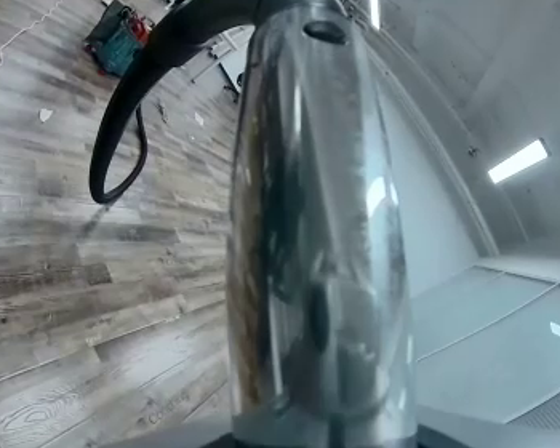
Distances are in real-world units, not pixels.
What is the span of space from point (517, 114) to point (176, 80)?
437.2 cm

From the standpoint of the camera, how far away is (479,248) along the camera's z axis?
134.51 inches

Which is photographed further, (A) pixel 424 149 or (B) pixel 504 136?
(A) pixel 424 149

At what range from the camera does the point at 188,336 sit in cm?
102.2

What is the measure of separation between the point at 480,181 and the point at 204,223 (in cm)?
427.3

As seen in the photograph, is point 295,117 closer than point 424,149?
Yes

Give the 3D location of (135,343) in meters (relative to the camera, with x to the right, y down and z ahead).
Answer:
(-0.565, 0.416, 0.796)

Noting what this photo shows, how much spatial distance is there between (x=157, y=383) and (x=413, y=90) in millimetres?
5210

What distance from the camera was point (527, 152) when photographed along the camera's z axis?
1718mm

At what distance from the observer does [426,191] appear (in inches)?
152.71

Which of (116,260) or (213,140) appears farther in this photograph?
(213,140)

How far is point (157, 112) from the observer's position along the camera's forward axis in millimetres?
1968

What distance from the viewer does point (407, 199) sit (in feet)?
13.064

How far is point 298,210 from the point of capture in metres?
0.067

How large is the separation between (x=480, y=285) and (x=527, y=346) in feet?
5.549

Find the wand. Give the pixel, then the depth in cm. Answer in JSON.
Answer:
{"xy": [316, 245], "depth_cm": 6.3}

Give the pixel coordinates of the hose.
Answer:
(124, 117)

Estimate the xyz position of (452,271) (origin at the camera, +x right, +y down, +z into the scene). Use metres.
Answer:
(2.994, 0.714, 3.532)

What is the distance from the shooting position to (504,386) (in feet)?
2.704
